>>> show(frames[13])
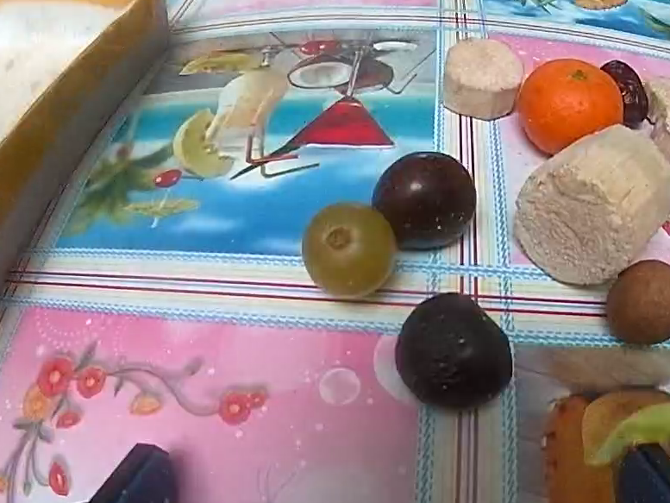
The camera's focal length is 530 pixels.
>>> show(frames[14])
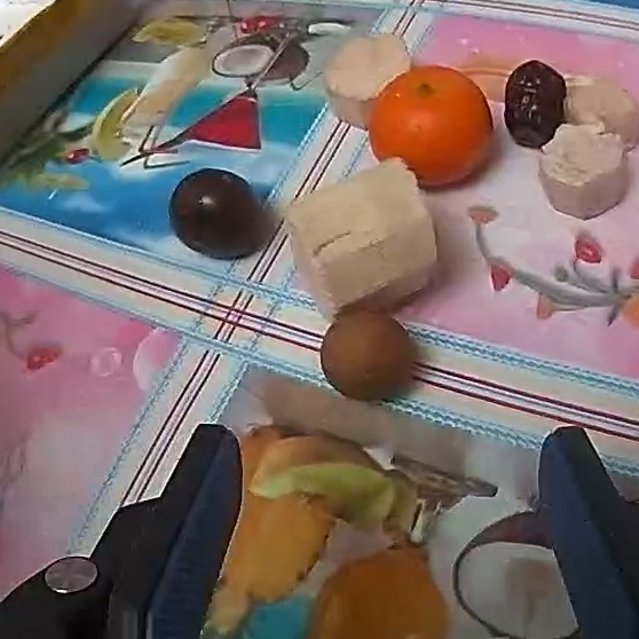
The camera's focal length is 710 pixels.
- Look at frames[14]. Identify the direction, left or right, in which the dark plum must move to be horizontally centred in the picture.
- Right.
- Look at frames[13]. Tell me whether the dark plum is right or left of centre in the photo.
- Right.
